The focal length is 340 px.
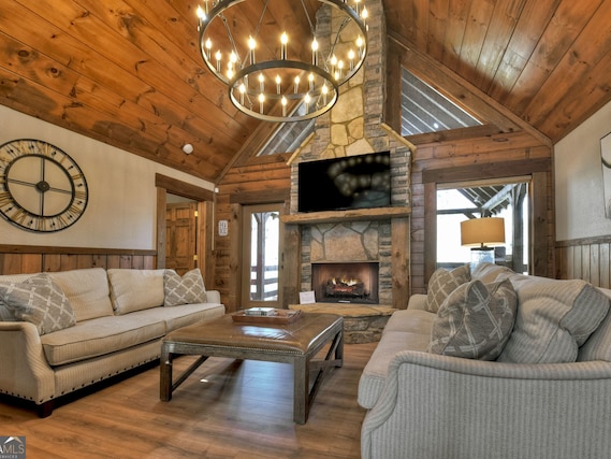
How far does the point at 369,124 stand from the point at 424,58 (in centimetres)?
121

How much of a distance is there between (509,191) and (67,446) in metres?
5.81

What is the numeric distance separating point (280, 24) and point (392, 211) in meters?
2.85

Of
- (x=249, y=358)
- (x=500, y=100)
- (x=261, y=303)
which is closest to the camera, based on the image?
(x=249, y=358)

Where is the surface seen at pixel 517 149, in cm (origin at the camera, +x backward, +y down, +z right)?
(-429, -100, 266)

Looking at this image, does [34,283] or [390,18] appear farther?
[390,18]

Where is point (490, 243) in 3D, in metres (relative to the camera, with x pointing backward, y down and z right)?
(-3.79, 0.16, 2.06)

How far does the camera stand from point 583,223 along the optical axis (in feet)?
11.5

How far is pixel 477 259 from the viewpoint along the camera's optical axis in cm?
461

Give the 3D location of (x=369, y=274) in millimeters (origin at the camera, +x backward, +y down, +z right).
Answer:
(-4650, 621, 883)

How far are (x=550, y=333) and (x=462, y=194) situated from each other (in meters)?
4.22

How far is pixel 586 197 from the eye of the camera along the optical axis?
3441 millimetres

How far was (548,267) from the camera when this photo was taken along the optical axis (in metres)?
4.13

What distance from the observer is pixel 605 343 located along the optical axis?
126 centimetres

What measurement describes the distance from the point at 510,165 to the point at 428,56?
184cm

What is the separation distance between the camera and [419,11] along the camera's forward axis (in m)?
4.04

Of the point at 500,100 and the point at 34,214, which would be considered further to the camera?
the point at 500,100

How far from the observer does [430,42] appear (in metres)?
4.40

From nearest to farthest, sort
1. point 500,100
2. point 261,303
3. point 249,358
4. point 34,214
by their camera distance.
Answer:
1. point 249,358
2. point 34,214
3. point 500,100
4. point 261,303

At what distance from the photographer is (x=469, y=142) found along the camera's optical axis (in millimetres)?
4490

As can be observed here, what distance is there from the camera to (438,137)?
15.2ft

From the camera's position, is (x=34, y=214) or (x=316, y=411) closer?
(x=316, y=411)

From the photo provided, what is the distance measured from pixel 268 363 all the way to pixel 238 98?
3.88m
